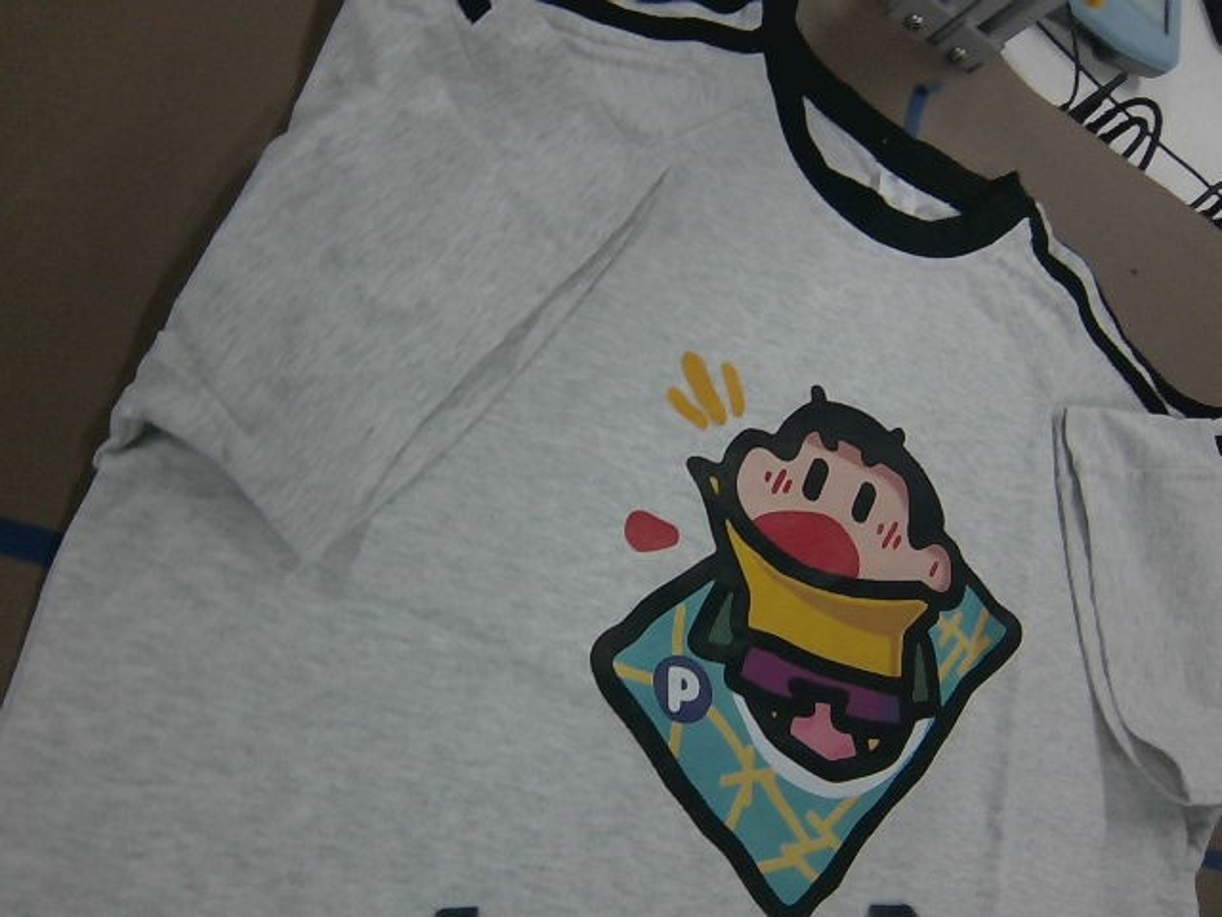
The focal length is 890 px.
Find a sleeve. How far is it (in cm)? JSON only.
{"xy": [1138, 476], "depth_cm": 46.9}
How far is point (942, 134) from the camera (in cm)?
46.8
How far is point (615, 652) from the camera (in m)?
0.322
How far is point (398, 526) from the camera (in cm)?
29.3
